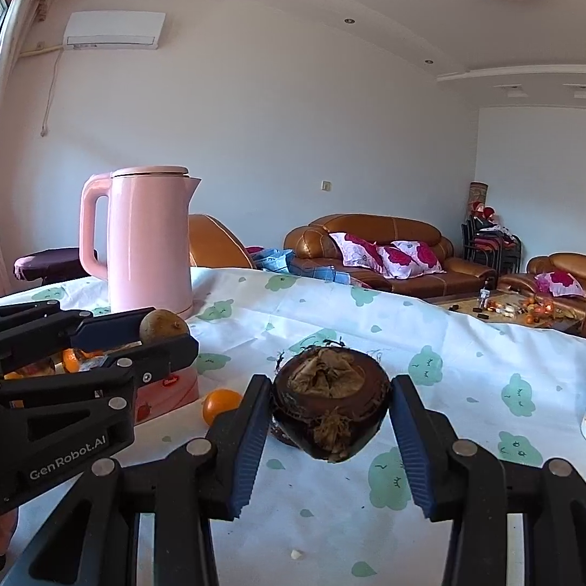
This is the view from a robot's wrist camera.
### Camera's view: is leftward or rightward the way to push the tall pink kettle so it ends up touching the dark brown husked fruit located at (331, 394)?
rightward

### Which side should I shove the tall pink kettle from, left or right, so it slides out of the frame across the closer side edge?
right

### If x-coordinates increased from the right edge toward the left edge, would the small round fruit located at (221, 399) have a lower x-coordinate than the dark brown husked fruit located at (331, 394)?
no

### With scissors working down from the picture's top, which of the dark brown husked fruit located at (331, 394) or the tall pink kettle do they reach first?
the tall pink kettle

